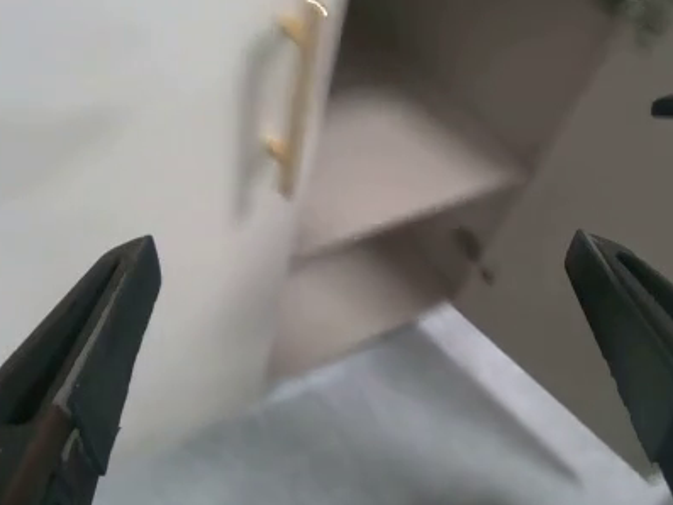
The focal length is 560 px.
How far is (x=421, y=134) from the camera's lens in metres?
0.761

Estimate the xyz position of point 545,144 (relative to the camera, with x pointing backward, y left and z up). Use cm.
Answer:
(-72.6, -27.2, 14.0)

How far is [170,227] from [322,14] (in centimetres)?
17.7

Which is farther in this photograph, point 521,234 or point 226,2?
point 521,234

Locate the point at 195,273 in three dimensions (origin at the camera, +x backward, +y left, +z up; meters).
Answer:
(-0.448, 0.115, -0.018)

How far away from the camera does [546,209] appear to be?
750mm

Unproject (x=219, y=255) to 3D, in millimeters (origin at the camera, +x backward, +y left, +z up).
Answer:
(-448, 95, -3)

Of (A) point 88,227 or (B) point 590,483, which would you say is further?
(B) point 590,483

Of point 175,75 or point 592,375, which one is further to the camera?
point 592,375

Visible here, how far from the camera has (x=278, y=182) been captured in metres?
0.424

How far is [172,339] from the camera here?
500mm

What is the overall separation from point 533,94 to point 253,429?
621 mm

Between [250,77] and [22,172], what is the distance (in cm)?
13.9

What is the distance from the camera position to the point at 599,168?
673 mm

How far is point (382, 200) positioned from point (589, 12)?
309 millimetres

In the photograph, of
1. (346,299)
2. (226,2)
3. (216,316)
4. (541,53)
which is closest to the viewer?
(226,2)

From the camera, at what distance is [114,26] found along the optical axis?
0.267m

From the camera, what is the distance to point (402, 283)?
955 millimetres

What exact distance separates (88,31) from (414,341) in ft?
2.706

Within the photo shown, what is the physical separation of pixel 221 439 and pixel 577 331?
54.1 cm

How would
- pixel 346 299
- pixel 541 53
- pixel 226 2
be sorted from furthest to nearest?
pixel 346 299, pixel 541 53, pixel 226 2

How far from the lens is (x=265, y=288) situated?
522 millimetres

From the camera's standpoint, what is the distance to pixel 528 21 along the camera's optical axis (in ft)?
2.267
